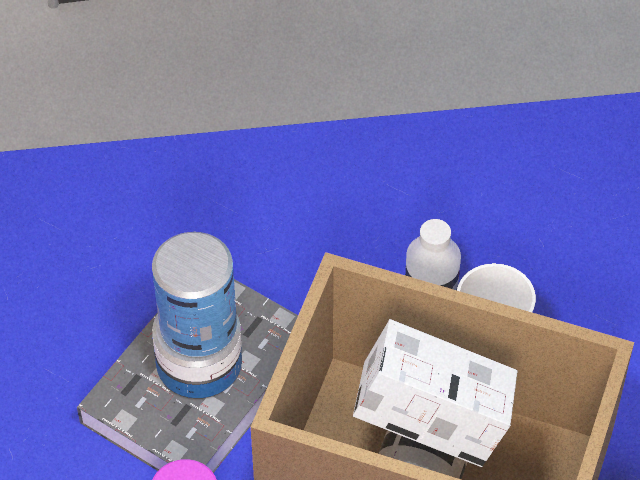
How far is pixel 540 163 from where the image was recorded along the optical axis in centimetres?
213.2

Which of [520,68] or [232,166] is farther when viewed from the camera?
[520,68]

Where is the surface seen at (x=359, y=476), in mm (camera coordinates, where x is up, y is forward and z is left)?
(-211, 1758, -35)

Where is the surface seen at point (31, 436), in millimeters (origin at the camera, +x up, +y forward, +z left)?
(-194, 1943, 284)

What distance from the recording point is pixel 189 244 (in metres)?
1.814

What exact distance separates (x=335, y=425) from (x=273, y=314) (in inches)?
5.14

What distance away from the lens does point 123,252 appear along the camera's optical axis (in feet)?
6.783

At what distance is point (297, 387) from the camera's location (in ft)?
6.065

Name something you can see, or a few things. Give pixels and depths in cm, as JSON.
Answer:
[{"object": "box", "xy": [436, 393], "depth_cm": 172.8}]

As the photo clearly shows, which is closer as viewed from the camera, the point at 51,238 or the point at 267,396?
the point at 267,396

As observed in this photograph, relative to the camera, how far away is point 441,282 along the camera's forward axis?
1.942 metres

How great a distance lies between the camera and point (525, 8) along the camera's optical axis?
3317mm

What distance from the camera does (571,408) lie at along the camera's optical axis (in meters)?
1.908

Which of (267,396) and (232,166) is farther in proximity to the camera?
(232,166)

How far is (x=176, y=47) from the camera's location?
327.1 cm

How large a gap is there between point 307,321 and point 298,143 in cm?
37.7

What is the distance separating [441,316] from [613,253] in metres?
0.289

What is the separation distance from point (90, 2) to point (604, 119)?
1383mm
